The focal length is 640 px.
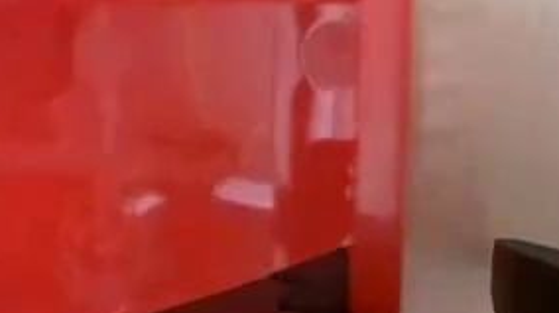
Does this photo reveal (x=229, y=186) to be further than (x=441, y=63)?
Yes

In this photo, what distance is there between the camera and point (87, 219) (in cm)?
14.5

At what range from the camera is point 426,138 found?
11.0 centimetres

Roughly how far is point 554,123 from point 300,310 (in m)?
0.061

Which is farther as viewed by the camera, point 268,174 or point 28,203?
point 28,203

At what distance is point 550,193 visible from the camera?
0.334ft

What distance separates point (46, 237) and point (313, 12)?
0.262 ft

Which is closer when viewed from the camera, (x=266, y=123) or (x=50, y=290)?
(x=266, y=123)

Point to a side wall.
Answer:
(382, 103)

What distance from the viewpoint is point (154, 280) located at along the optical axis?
0.456ft

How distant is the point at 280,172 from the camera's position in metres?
0.124

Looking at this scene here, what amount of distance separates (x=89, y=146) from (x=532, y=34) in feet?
0.303

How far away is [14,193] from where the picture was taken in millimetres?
151

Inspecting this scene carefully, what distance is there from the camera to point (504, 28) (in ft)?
0.333

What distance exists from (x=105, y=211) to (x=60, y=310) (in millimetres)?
27

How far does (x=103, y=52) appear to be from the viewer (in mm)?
137

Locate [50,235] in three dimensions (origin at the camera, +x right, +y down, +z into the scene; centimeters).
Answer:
(-5.0, 1.8, 14.9)

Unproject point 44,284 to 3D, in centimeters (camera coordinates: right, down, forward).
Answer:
(-5.2, 2.9, 15.1)
